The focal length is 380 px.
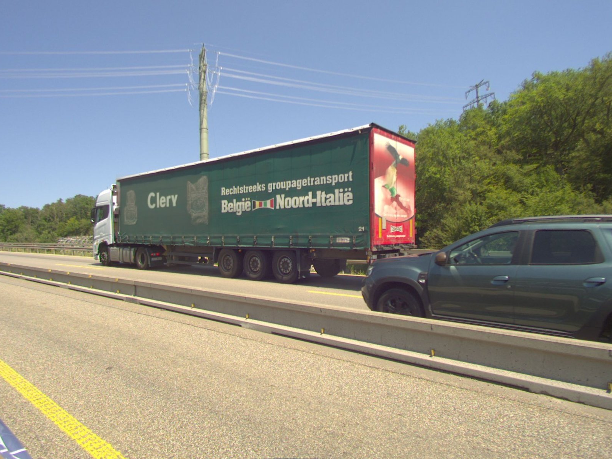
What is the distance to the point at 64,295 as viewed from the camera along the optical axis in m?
9.83

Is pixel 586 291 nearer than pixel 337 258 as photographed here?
Yes

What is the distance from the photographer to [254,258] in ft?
39.0

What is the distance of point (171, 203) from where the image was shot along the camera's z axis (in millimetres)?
14865

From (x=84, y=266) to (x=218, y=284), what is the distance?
12.7 metres

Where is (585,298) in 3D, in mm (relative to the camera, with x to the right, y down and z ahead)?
(2969, 717, 4196)

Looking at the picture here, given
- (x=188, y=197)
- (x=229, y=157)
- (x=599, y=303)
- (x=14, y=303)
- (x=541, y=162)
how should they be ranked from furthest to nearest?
(x=541, y=162), (x=188, y=197), (x=229, y=157), (x=14, y=303), (x=599, y=303)

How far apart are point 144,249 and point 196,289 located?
23.7 ft

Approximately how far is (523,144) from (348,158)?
58613 mm

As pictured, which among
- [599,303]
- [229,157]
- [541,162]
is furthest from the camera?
[541,162]

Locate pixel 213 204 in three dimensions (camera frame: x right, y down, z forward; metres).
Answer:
(-3.24, -0.83, 13.15)

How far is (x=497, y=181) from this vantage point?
5183 cm

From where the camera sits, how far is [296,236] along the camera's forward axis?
1079 cm

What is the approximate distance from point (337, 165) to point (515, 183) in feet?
163

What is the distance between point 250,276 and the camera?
39.5ft

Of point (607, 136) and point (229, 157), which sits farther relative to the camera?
point (607, 136)

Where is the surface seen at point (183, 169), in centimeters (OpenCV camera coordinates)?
(-465, -221, 1430)

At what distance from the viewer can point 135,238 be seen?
16531mm

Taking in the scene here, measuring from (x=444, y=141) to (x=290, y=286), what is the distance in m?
5.67

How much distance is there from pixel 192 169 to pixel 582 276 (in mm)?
12317

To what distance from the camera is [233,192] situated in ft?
40.9

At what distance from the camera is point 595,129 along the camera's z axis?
4829 centimetres

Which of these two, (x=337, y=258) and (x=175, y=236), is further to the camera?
(x=175, y=236)
